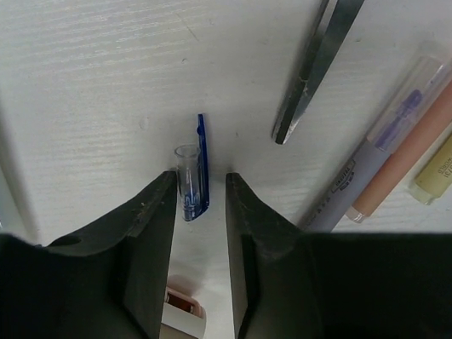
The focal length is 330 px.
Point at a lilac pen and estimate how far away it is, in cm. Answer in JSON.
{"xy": [428, 78], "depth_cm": 12.6}
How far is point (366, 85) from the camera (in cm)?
13.1
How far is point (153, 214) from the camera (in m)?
0.097
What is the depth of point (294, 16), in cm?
12.0
